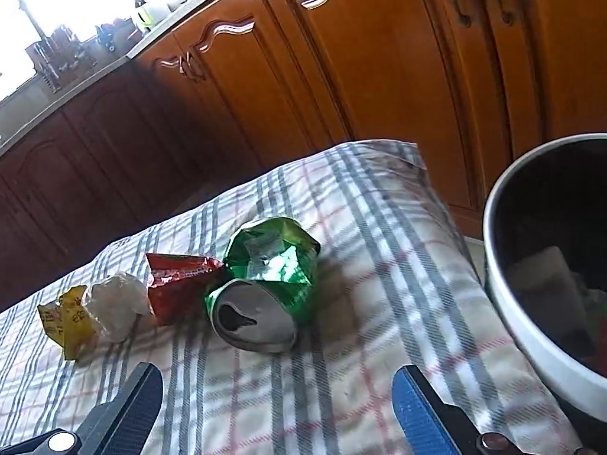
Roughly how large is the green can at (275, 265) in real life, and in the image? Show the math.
Actual size ≈ 8.9 cm
Edges: (240, 347), (295, 220)
Size in pixels = √((295 - 240)² + (347 - 220)²) = 138 px
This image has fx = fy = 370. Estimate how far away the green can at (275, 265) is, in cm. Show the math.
Distance from the camera = focal length × actual size / size in pixels = 370 × 8.9 / 138 = 23.9 cm
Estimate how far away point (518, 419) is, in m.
0.115
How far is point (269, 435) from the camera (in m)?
0.174
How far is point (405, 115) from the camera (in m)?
0.652
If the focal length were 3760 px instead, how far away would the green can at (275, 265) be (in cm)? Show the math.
Distance from the camera = focal length × actual size / size in pixels = 3760 × 8.9 / 138 = 242.5 cm
